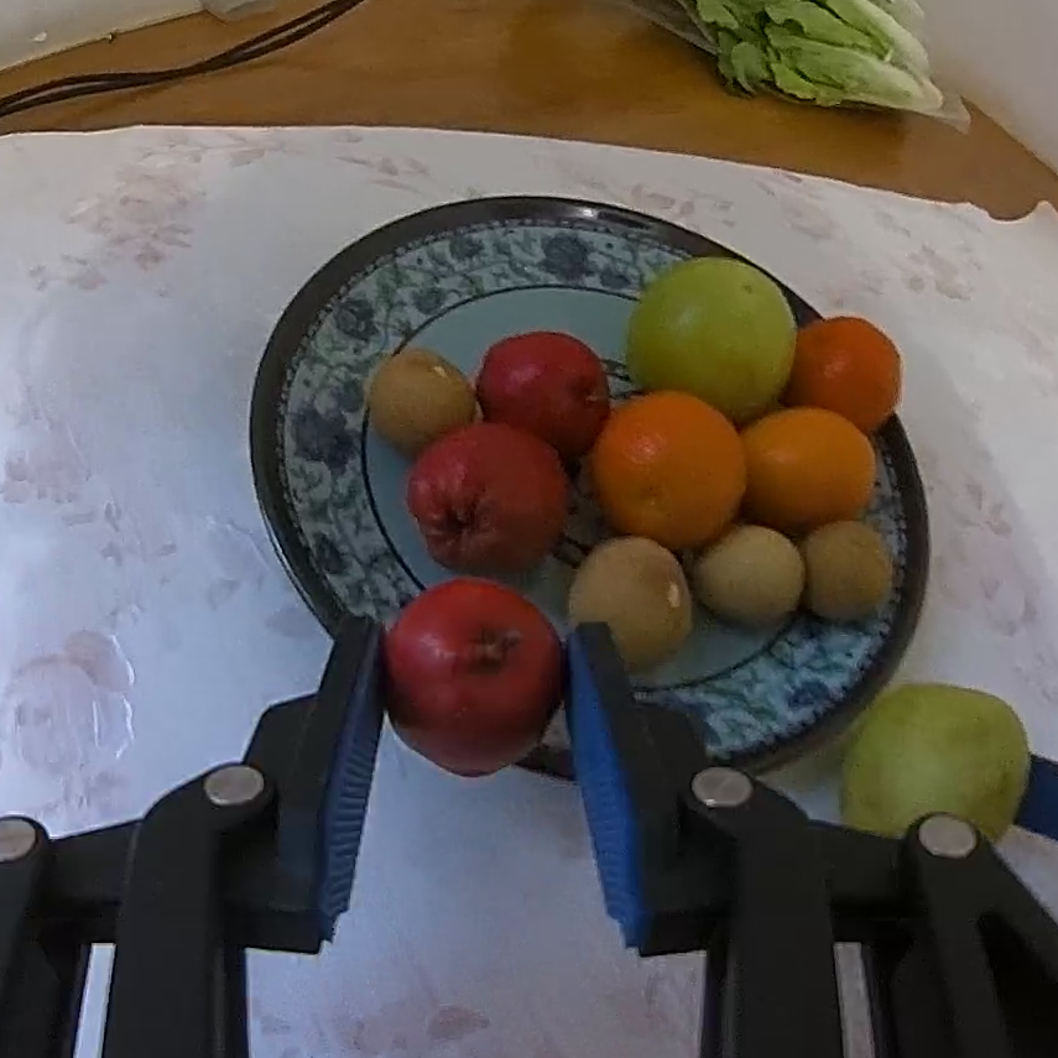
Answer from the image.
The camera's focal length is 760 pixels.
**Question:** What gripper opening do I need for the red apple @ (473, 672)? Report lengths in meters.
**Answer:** ~0.028 meters.

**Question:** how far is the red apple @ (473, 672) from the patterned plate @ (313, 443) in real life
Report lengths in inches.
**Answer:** ~3.3 inches.

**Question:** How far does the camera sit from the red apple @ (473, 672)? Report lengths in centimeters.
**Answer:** ~10.6 centimeters.

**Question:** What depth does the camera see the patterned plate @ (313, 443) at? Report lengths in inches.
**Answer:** ~6.8 inches.

